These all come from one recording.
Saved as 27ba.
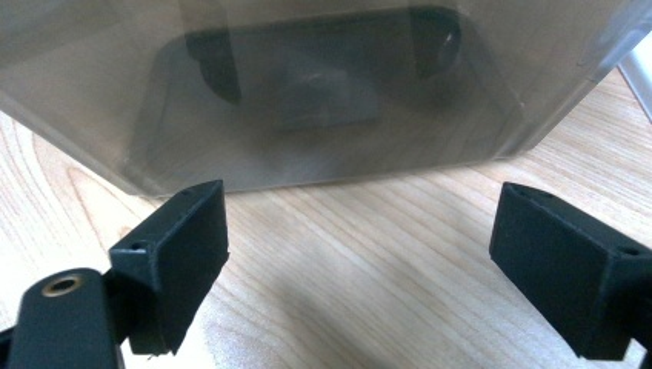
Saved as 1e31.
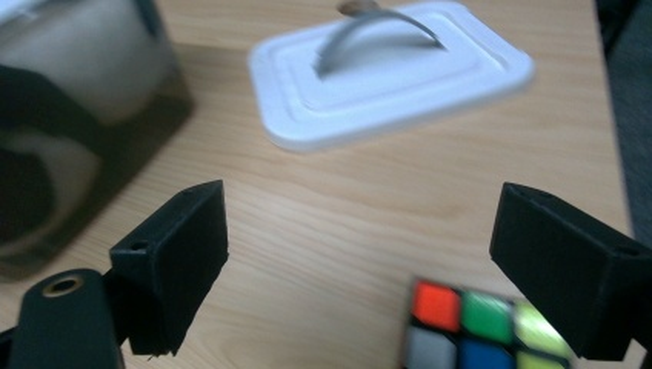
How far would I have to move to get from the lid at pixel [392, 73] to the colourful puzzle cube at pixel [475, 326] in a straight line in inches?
about 9.4 inches
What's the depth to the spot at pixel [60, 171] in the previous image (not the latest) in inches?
about 6.3 inches
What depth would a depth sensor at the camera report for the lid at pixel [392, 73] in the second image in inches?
about 12.0 inches
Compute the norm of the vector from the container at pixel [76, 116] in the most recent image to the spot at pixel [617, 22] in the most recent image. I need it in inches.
about 40.0 inches
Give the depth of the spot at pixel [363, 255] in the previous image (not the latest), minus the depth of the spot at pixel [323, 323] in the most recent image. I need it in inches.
-2.1 inches
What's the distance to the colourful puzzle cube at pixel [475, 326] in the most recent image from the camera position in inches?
about 4.7 inches
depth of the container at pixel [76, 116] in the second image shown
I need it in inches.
about 8.5 inches
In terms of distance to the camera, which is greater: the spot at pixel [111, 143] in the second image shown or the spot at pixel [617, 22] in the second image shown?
the spot at pixel [617, 22] in the second image shown
